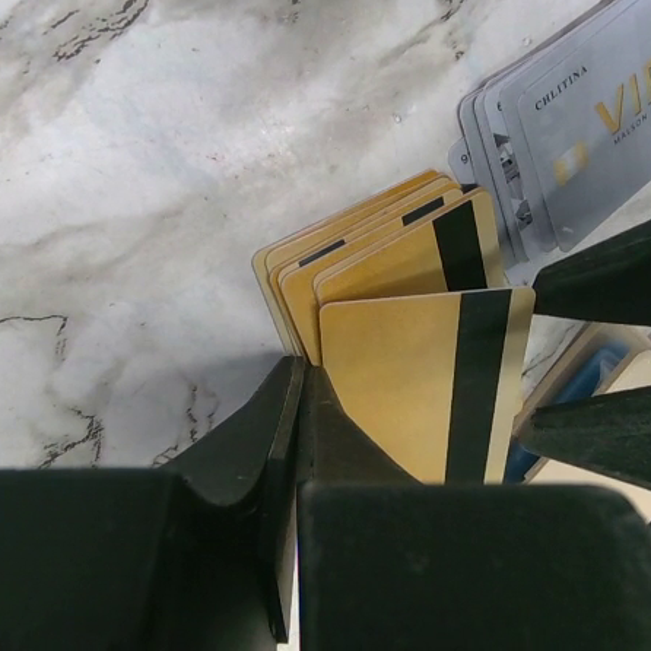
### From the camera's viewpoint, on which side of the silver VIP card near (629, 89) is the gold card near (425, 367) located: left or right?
left

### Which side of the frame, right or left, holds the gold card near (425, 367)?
right

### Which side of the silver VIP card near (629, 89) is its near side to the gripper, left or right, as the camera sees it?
left

